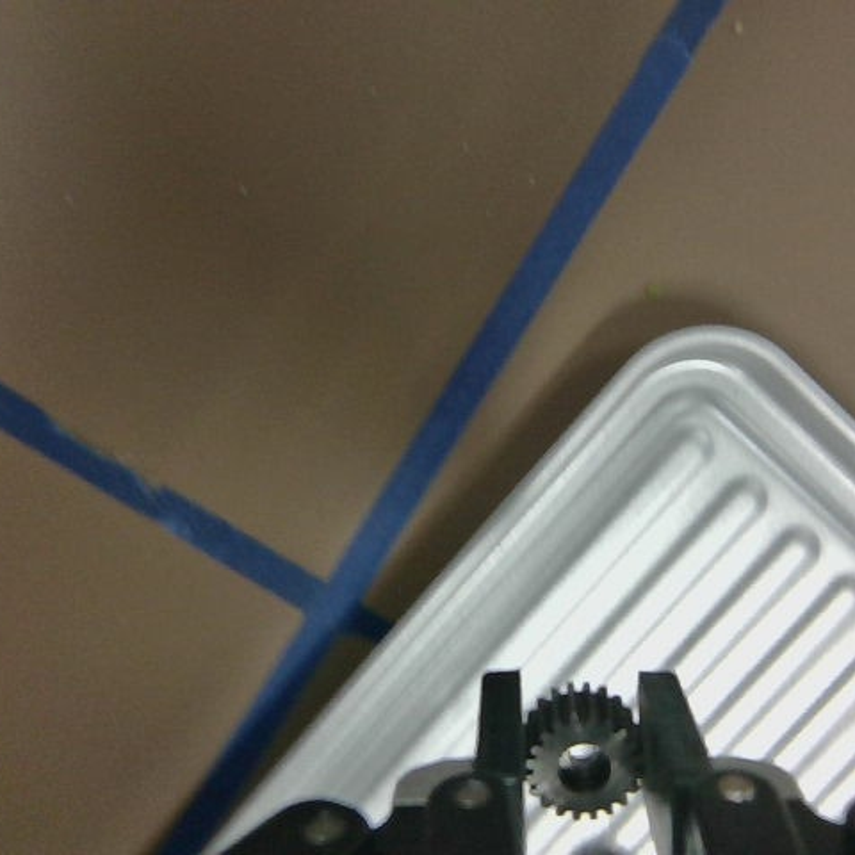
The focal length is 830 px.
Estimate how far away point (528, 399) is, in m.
0.21
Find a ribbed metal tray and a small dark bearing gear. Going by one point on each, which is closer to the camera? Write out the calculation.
Ribbed metal tray: pixel (718, 533), depth: about 21.8 cm
Small dark bearing gear: pixel (579, 731), depth: about 13.5 cm
Depths: 13.5 < 21.8
Closer: small dark bearing gear
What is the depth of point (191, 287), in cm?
20.0
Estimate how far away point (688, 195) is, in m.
0.21
